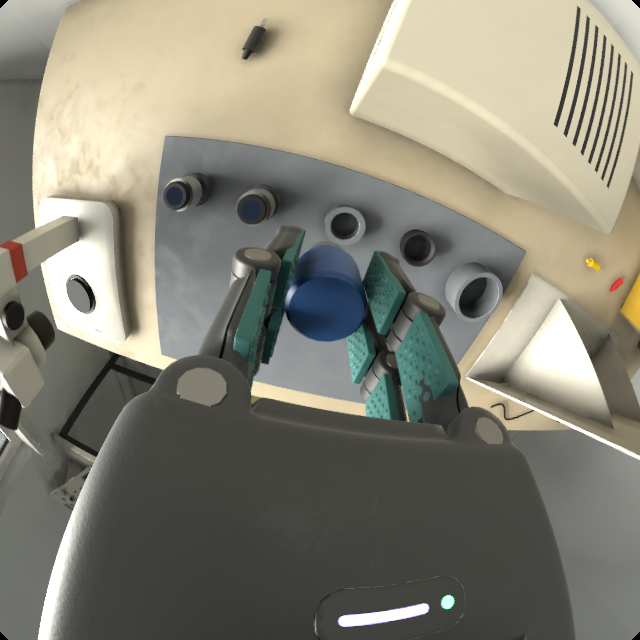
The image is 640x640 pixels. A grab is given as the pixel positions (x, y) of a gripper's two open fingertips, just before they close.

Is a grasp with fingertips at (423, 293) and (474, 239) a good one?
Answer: No

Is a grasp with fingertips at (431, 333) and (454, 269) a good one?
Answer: No

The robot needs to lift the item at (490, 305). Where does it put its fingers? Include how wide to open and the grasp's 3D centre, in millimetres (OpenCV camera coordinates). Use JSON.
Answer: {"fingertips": [[446, 313], [494, 263]], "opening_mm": 87, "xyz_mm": [181, -37, 288]}

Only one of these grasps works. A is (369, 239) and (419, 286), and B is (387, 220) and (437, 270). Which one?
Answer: B

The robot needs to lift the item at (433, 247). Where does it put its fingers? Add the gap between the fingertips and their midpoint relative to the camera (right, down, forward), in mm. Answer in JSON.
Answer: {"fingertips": [[396, 264], [434, 226]], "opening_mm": 60, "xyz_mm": [101, -79, 266]}

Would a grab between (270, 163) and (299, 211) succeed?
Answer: No

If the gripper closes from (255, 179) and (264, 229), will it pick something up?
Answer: Yes

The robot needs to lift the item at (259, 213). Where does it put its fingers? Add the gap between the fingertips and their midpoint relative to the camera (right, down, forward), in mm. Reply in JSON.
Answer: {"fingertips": [[246, 180], [277, 225]], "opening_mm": 54, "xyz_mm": [-55, -110, 233]}

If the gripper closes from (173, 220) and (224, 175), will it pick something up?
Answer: Yes

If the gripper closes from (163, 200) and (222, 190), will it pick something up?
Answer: Yes

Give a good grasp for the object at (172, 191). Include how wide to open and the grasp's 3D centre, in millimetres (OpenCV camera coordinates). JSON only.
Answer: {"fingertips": [[187, 165], [198, 215]], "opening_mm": 54, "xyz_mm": [-125, -127, 223]}

